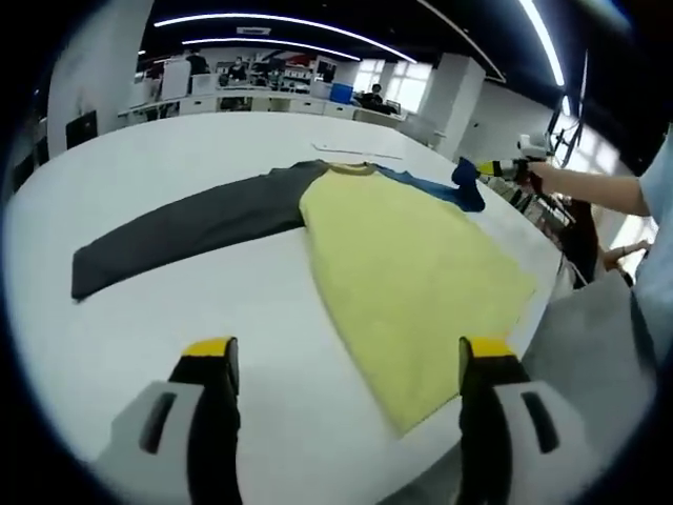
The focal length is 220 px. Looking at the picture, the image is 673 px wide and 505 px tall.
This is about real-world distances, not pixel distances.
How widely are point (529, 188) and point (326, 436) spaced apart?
0.572 m

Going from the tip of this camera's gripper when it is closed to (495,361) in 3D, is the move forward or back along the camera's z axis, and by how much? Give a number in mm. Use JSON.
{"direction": "back", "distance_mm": 49}

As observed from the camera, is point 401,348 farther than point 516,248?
No

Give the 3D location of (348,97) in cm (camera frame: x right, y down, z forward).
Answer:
(2.9, -179.4, 219.7)

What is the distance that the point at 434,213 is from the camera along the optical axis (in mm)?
376

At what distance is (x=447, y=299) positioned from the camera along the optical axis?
0.739ft

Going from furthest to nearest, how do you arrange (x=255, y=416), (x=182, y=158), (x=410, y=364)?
(x=182, y=158) → (x=410, y=364) → (x=255, y=416)

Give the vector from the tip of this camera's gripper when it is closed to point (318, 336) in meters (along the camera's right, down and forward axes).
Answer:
(-0.020, 0.019, 0.042)

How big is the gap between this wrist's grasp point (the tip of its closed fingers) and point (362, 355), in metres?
0.051

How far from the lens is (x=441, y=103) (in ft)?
10.912

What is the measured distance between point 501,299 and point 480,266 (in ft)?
0.206

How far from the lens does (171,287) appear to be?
0.519 ft

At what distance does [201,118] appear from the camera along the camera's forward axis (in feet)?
2.075

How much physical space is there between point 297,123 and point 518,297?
0.840 m

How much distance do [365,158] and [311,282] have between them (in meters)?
0.436

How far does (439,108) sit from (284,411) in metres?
4.703

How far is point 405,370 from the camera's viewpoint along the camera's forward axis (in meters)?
0.153

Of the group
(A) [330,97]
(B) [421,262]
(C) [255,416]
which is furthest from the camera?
(A) [330,97]

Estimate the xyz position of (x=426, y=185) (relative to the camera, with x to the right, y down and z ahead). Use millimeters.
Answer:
(190, -148, 487)

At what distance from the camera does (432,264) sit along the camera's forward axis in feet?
0.875

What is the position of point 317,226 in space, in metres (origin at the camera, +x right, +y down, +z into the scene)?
(-0.035, -0.026, 0.262)

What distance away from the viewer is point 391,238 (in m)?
0.286

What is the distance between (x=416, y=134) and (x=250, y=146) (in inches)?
112.85

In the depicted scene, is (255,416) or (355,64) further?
(355,64)

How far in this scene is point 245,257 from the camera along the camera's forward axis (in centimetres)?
20.7

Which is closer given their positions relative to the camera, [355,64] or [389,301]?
[389,301]

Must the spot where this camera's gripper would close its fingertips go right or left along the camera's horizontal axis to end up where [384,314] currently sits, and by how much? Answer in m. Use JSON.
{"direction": "right", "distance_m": 0.038}
